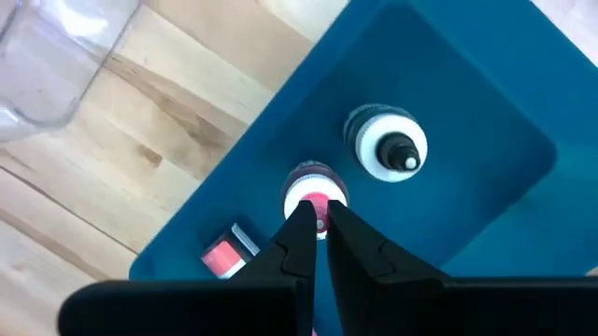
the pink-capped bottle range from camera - 11.9 cm.
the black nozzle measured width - 1.5 cm.
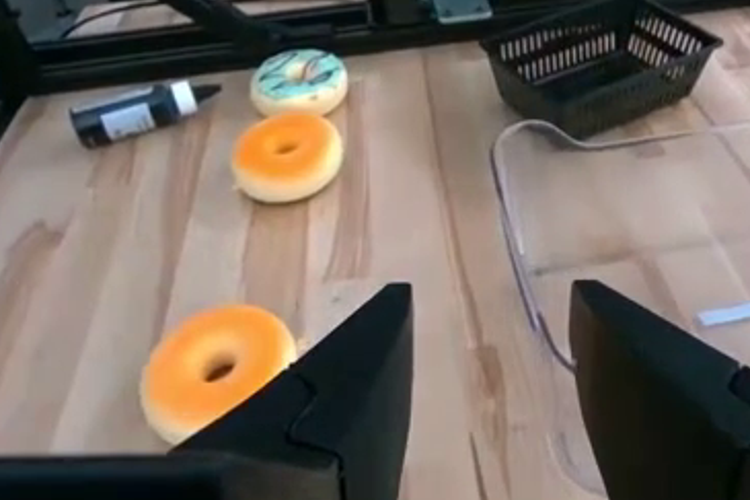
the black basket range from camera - 58.2 cm.
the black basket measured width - 16.5 cm.
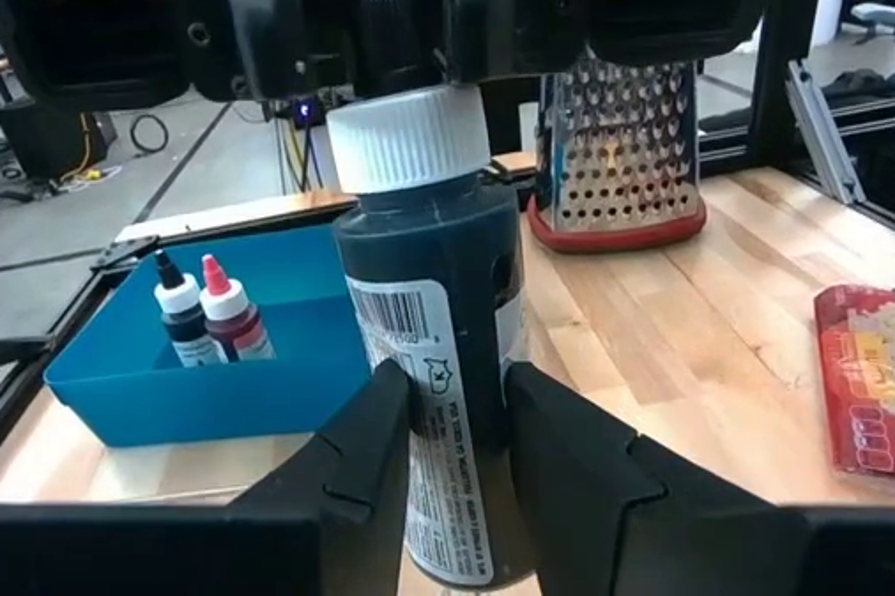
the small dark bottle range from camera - 9.5 cm.
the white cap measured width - 1.5 cm.
